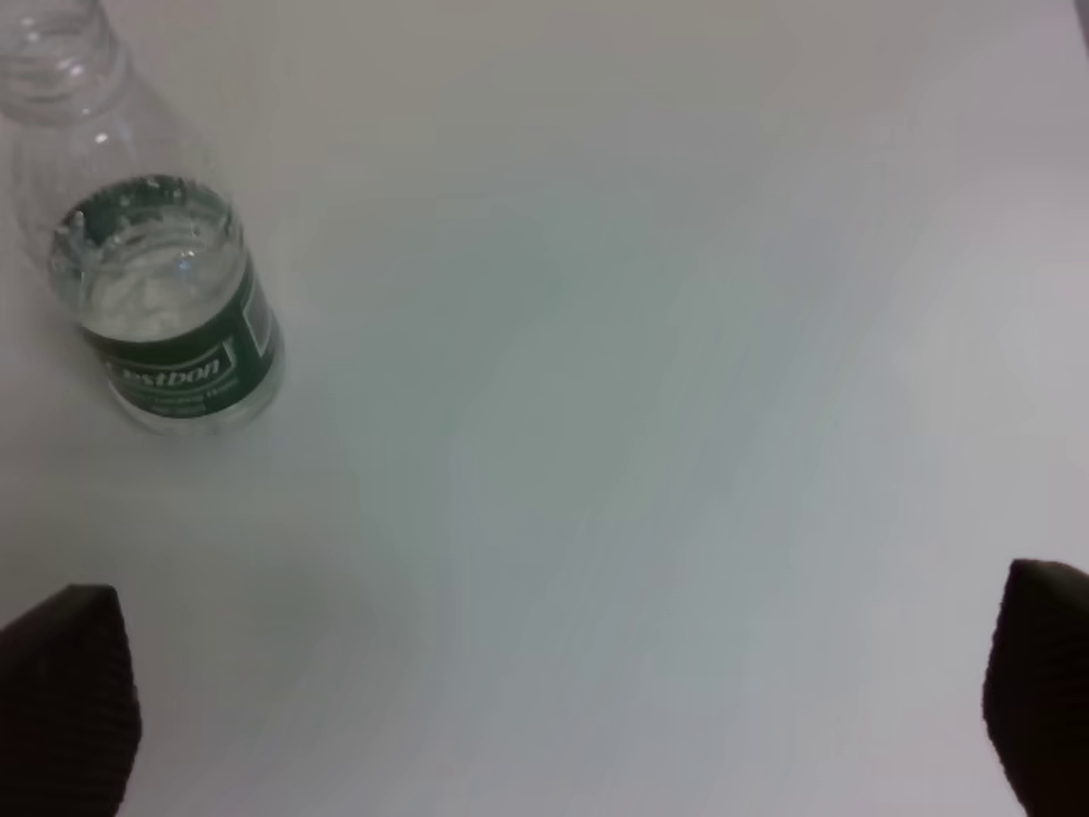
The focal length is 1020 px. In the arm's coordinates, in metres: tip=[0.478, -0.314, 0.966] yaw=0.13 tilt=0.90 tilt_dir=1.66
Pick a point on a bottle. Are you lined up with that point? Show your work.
Bottle: pixel (130, 228)
Spot straight below the gripper: below the picture
Error right in the picture ≈ -0.110 m
Error up in the picture ≈ 0.149 m
Picture right, in the arm's axes = (cos(yaw), sin(yaw)) = (cos(0.13), sin(0.13)) = (0.992, 0.130)
Picture up, in the arm's axes = (-sin(yaw), cos(yaw)) = (-0.130, 0.992)
Move = error right × picture right + error up × picture up = -0.110 × (0.992, 0.130) + 0.149 × (-0.130, 0.992) = (-0.128, 0.134) m
Target = tip + move = (0.478, -0.314) + (-0.128, 0.134) = (0.350, -0.180) m
Distance to move = √((-0.128)² + 0.134²) = 0.185 m
Lined up (within 0.02 m)? 0.185 ≥ 0.02, so no
